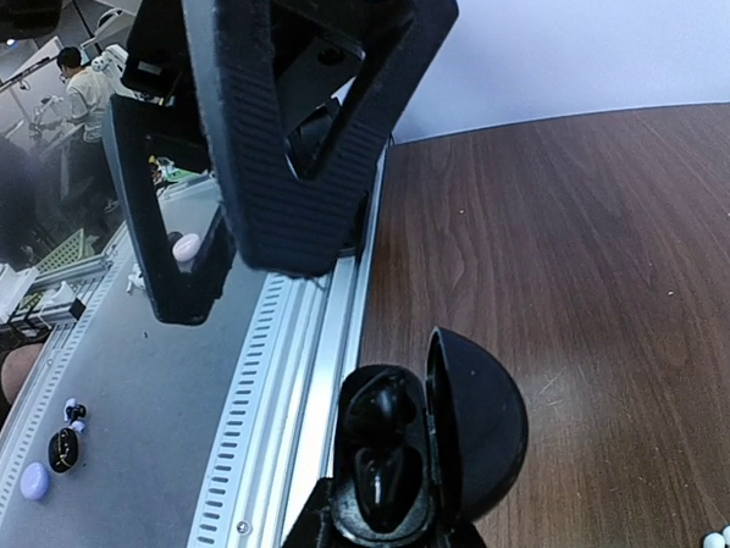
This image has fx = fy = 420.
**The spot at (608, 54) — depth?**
~0.513 m

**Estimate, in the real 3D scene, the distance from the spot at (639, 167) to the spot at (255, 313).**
~0.489 m

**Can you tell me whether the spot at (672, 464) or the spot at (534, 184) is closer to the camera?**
The spot at (672, 464)

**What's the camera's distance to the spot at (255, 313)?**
~0.444 m

